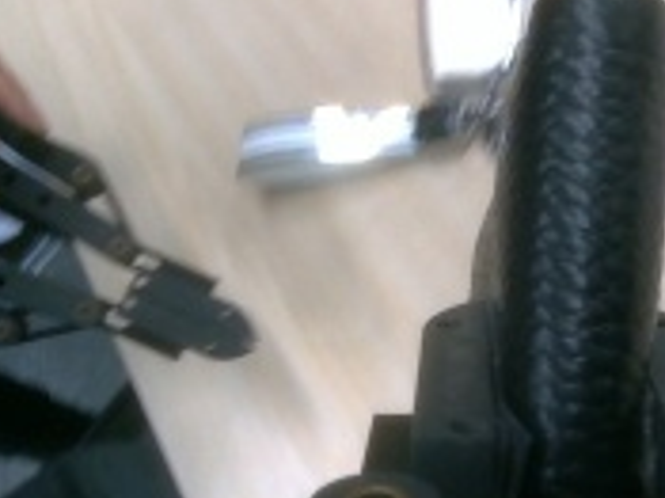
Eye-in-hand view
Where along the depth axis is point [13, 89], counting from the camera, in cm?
approx. 25.4cm
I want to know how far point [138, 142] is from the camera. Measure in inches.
approx. 15.2in
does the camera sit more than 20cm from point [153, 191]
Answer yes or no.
yes
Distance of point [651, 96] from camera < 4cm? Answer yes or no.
no
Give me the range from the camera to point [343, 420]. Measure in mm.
approx. 275mm
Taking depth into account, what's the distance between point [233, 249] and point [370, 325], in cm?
approx. 7.5cm
